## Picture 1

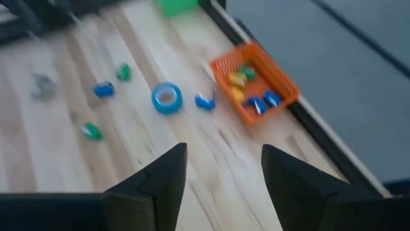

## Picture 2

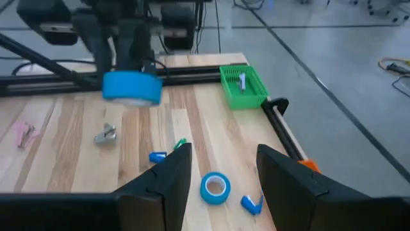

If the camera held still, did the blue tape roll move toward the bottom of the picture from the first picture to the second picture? yes
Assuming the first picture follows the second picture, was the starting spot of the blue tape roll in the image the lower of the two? yes
